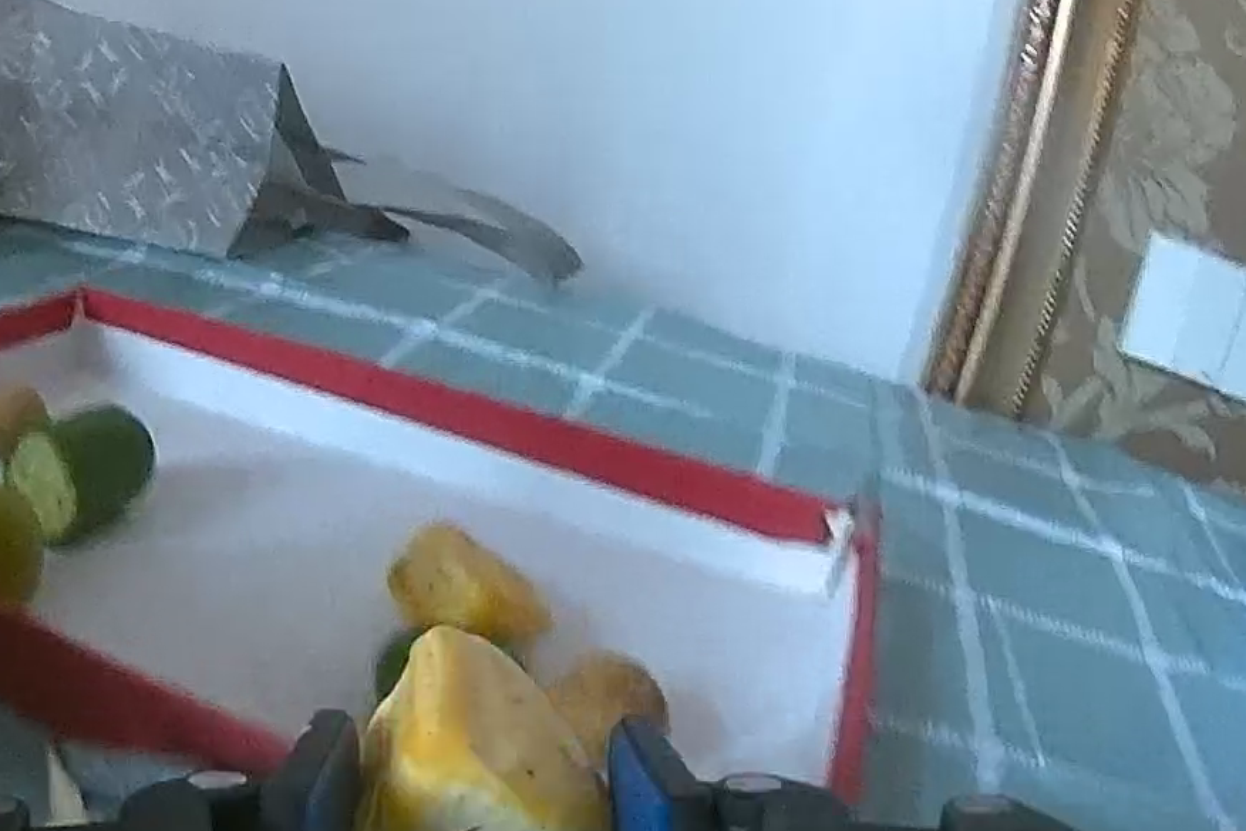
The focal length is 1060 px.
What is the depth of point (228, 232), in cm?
56.4
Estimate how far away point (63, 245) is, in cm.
57.6
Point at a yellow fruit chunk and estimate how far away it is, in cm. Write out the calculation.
Location: (445, 579)
Opposite edges: (402, 552), (527, 643)
Size in pixels = √((527 − 402)² + (643 − 552)²) = 155 px
Physical size ≈ 4.1 cm
Depth = focal length × physical size ÷ size in pixels = 1060 × 4.1 ÷ 155 = 28.0 cm
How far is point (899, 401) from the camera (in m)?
0.60
